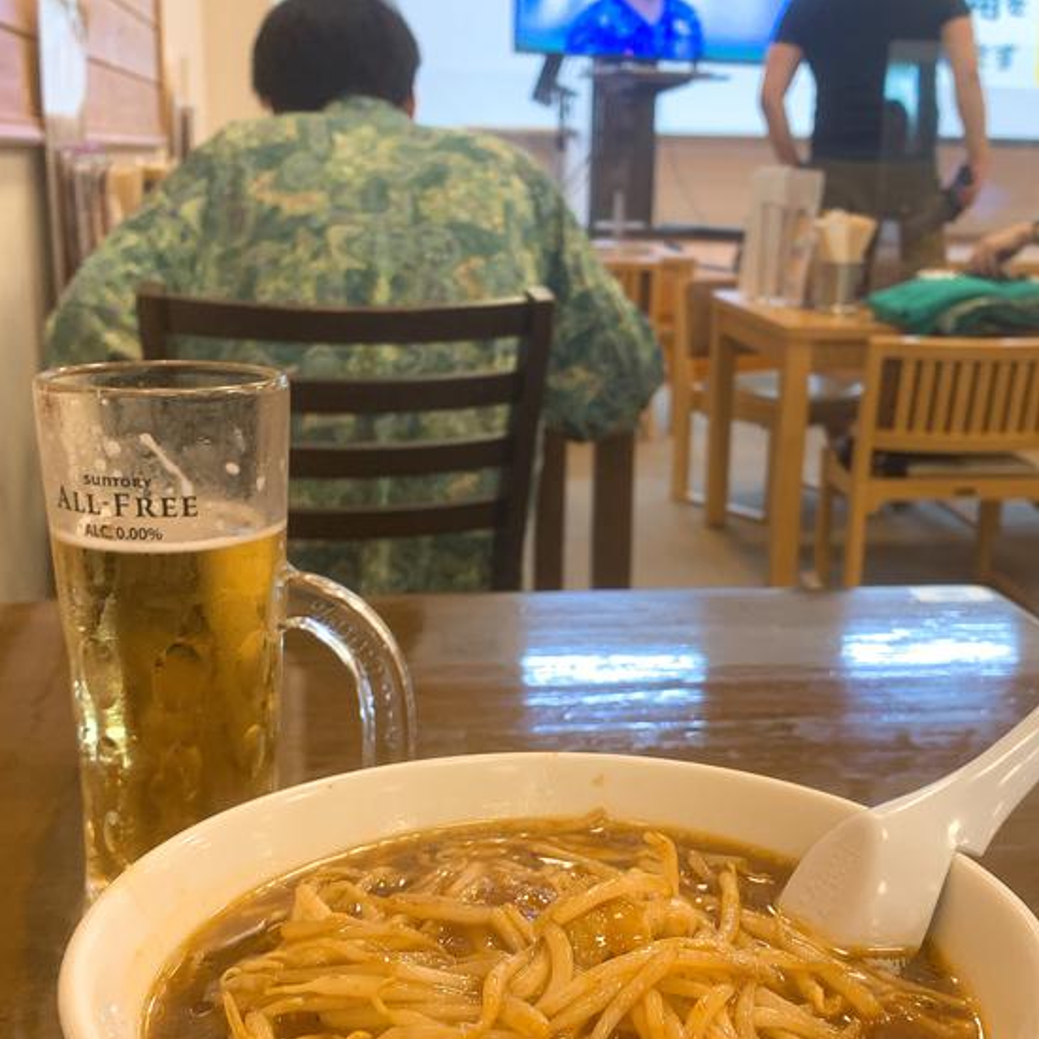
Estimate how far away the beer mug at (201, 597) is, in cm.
66.0
